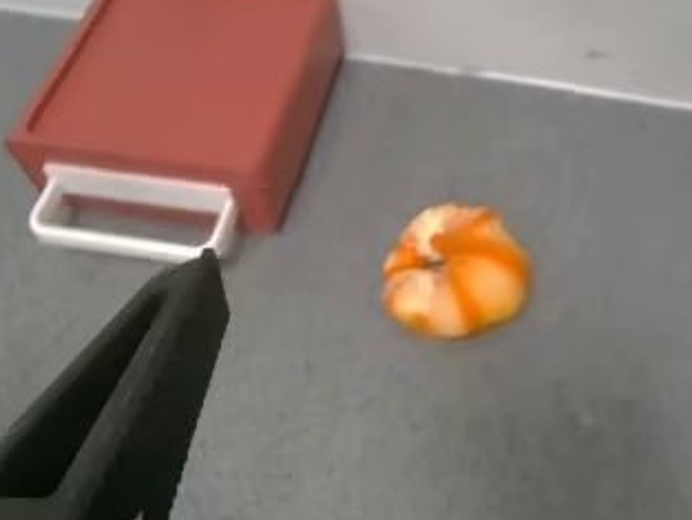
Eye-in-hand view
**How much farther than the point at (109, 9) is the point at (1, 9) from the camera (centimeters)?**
Around 14.0 cm

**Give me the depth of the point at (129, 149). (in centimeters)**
Around 53.8 cm

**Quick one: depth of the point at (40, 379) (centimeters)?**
Around 53.4 cm

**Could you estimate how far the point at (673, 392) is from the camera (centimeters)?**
Around 46.2 cm

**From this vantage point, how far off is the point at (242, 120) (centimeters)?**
Around 54.8 cm

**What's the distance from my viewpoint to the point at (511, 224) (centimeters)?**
Around 55.4 cm

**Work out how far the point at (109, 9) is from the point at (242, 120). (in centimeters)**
Around 18.1 cm

